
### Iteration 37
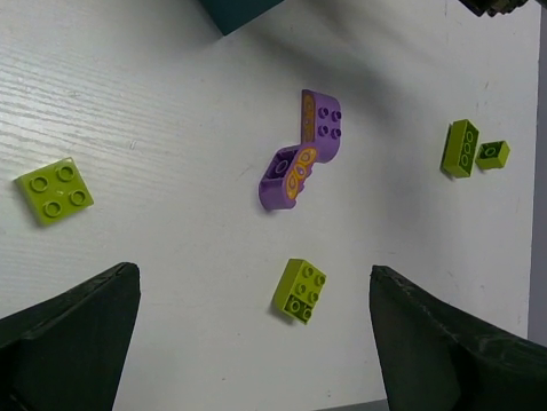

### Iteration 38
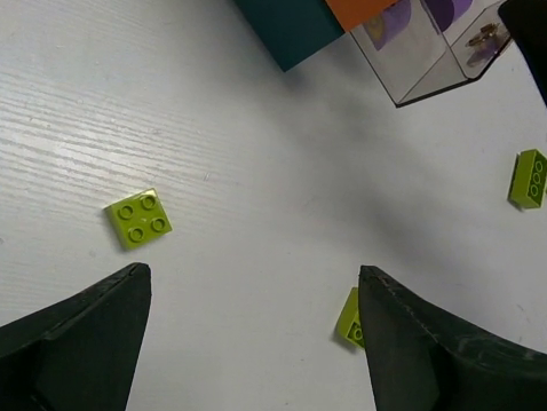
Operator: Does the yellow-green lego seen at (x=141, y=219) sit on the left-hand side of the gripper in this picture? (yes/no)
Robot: Yes
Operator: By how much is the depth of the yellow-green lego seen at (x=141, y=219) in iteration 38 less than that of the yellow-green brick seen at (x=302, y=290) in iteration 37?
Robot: 0.088 metres
